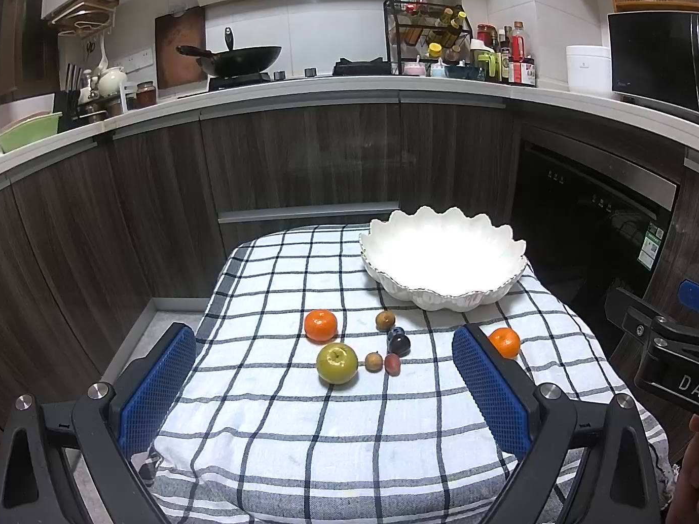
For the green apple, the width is 5 centimetres.
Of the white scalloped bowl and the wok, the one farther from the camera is the wok.
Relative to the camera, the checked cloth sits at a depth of 24 centimetres.
